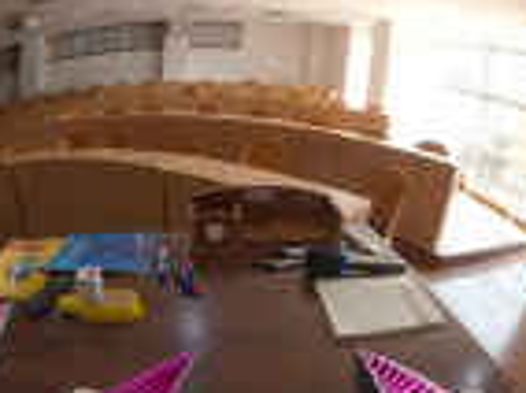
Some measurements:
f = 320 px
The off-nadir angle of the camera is 69°.
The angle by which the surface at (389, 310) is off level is 1°.
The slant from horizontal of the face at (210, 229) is 85°.
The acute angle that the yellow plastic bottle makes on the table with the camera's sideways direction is 10°.
